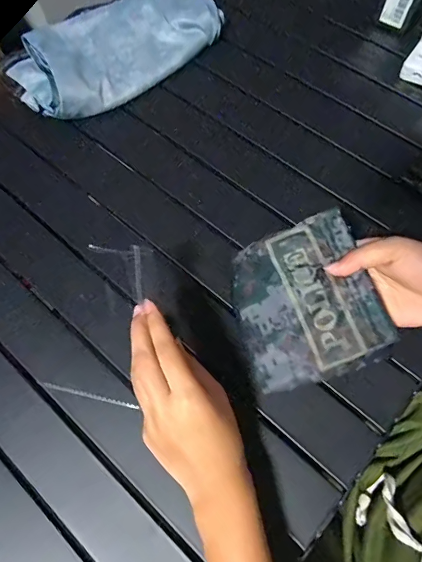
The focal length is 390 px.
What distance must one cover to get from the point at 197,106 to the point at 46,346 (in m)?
0.338

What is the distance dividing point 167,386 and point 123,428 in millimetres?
104

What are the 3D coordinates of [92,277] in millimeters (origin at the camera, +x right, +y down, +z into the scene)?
(-124, -3, 409)

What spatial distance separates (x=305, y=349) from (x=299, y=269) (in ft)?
0.220

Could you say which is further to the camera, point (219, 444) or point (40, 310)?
point (40, 310)

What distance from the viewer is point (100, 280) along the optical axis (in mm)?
407

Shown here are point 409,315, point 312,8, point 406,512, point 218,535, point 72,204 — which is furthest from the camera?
point 312,8

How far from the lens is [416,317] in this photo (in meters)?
0.322

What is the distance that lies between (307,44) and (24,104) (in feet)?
1.241

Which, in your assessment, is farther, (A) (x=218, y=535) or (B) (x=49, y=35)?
(B) (x=49, y=35)

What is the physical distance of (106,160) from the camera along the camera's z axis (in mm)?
470

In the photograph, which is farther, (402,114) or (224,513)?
(402,114)

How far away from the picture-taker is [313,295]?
33.1 centimetres

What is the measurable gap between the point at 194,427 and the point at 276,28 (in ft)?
1.746

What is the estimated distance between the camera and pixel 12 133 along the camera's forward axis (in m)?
0.482

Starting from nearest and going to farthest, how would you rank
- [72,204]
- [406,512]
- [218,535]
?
[218,535] < [406,512] < [72,204]

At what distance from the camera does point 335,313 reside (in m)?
0.326

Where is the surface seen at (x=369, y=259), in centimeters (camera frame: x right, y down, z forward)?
(12.5, -1.7, 31.2)

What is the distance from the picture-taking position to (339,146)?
46.4cm

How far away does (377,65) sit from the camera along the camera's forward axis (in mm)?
498

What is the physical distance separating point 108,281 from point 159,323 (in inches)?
5.10

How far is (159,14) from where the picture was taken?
0.499 metres

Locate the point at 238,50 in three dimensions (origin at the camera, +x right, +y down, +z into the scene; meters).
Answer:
(0.037, -0.313, 0.533)
